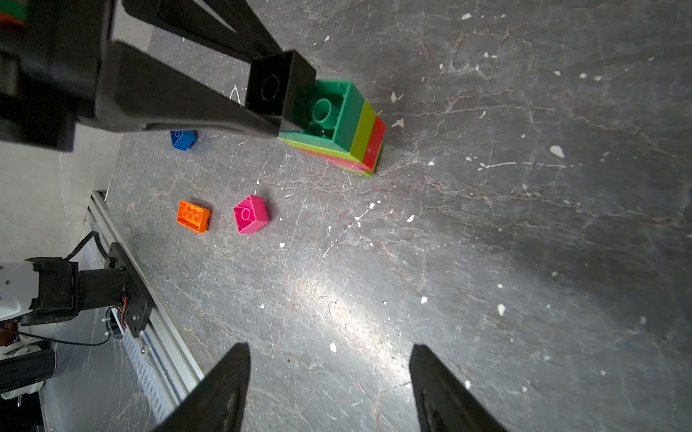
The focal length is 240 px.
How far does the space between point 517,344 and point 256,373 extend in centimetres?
25.7

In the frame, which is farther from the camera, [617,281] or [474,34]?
[474,34]

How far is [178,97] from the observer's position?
9.4 cm

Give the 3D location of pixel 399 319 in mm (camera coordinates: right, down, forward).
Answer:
(54, 80, 203)

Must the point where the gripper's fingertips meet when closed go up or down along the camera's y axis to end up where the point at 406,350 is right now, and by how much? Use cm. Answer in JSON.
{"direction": "down", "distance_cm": 5.1}

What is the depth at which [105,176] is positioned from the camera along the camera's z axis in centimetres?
60.6

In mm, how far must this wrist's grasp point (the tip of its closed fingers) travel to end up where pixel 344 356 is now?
148

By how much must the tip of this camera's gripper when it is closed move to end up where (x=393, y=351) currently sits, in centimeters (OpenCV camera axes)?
(4.9, 5.5, 10.8)

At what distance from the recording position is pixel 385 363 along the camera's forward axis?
0.674 ft

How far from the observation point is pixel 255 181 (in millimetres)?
306

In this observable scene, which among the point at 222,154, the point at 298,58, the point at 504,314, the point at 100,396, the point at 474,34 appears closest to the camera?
the point at 298,58

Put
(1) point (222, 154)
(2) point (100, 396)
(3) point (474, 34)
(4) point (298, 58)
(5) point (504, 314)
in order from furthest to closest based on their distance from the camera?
(2) point (100, 396) → (1) point (222, 154) → (3) point (474, 34) → (5) point (504, 314) → (4) point (298, 58)

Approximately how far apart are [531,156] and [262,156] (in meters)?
0.265

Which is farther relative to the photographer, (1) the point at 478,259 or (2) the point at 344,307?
(2) the point at 344,307

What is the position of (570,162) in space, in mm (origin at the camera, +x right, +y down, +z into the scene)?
(153, -33, 157)

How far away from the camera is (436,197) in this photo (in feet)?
0.645

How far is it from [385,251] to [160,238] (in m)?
0.393

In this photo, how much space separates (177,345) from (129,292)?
0.155 meters

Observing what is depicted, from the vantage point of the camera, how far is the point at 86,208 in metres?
0.606

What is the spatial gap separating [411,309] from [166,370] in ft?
1.269

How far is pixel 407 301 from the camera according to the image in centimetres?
20.1

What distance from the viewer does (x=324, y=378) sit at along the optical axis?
0.765 ft

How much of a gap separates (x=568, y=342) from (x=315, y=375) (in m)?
0.199

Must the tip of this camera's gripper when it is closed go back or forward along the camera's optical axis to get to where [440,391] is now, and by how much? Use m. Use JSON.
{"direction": "back", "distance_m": 0.024}

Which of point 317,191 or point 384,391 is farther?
point 317,191

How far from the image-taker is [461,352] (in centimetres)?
17.8

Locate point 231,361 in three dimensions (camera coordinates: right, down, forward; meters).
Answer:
(-0.034, 0.045, 0.082)
